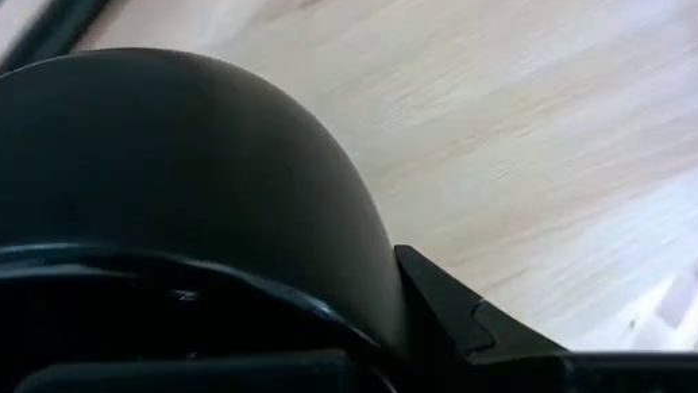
(1) is the point at (x=405, y=145) nearer to camera compared to the point at (x=567, y=361)
Solution: No.
(2) How far away from the viewer does the point at (x=583, y=388) sit?
Solution: 36 mm.
(3) camera distance: the point at (x=232, y=363) less than the point at (x=463, y=308)?
Solution: Yes.
(4) How far from the camera would you say the point at (x=454, y=7) is?
Solution: 213 mm.
(5) Find the distance between the point at (x=567, y=361) and the point at (x=454, y=7).
Solution: 209 mm.
(6) How far away from the viewer does the point at (x=382, y=29) sit?
Solution: 215 mm.
